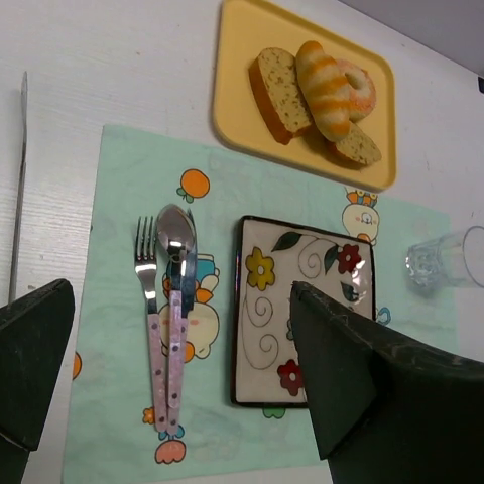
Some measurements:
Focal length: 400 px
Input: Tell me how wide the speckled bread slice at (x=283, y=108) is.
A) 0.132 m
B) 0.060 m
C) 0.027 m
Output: B)
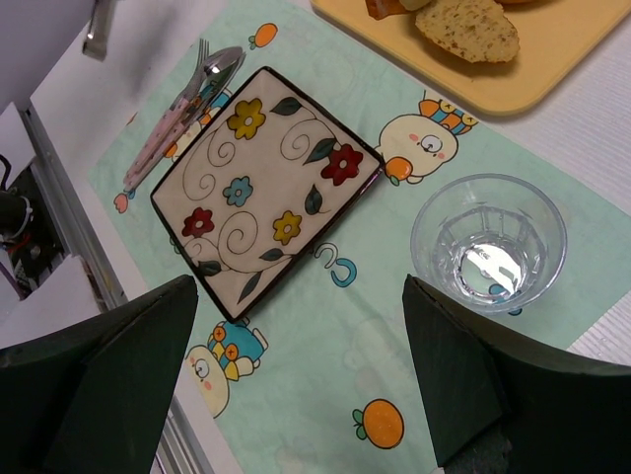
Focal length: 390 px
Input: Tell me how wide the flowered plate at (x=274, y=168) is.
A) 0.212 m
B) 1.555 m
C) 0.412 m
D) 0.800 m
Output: A)
